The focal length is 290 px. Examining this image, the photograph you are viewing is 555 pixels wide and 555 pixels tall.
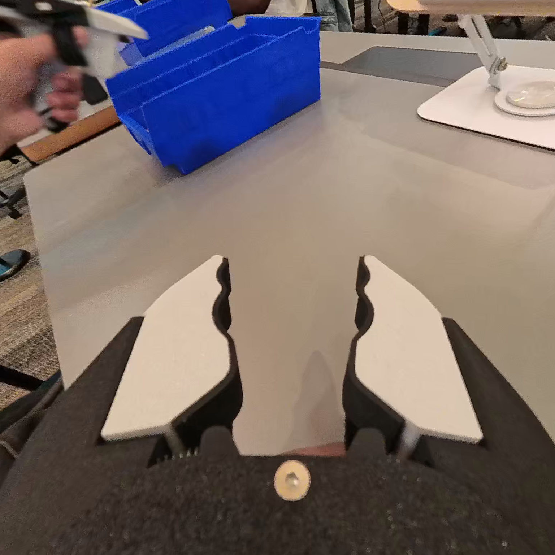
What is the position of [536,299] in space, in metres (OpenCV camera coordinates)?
(0.181, 0.016, 0.191)

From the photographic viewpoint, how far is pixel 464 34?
223.3 cm

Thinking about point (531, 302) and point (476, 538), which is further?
point (531, 302)

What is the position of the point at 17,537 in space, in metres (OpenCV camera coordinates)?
(-0.040, 0.041, 0.048)

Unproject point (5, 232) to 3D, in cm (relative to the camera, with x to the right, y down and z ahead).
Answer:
(-186.2, -30.3, 214.2)

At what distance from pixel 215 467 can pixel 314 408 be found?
0.151 meters

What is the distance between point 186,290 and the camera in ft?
0.338

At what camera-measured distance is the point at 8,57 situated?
30.5cm

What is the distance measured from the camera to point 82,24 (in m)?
0.315

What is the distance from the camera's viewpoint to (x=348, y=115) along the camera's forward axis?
0.428 m

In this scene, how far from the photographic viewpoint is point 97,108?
65.6 centimetres

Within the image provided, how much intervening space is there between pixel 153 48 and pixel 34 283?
146.7cm

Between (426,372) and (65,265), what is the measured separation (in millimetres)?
418

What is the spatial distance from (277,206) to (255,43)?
420 mm

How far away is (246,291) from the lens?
10.51 inches

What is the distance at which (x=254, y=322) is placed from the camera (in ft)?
0.799

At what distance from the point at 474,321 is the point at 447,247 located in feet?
0.232

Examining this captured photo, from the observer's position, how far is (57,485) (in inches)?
2.13

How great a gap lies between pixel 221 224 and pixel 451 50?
1.668ft
